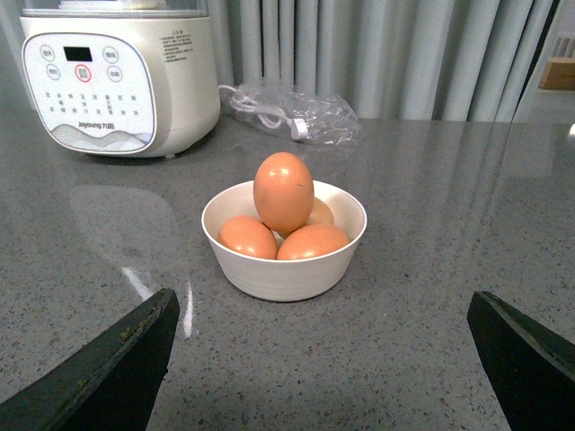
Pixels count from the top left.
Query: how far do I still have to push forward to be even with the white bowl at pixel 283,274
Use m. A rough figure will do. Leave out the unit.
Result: 0.10
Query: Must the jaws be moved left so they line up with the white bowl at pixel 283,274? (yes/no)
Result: yes
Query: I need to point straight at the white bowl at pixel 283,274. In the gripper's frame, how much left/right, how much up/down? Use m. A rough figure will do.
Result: left 0.01 and down 0.07
